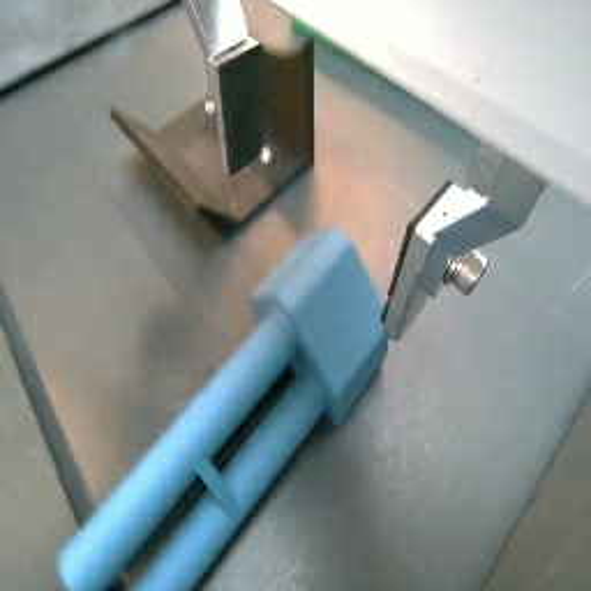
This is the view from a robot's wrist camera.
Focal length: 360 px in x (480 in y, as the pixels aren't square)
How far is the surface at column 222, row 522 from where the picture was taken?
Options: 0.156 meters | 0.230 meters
0.156 meters

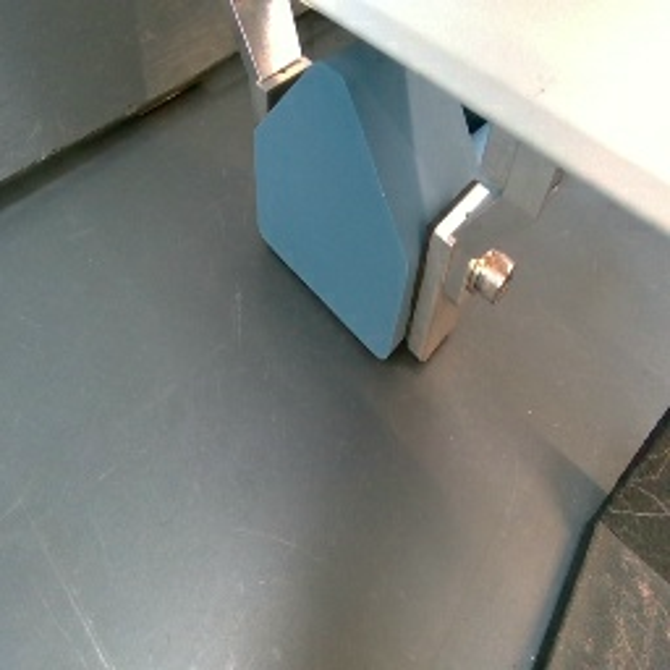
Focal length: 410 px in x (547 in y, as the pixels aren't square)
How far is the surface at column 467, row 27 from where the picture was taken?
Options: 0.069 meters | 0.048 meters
0.069 meters

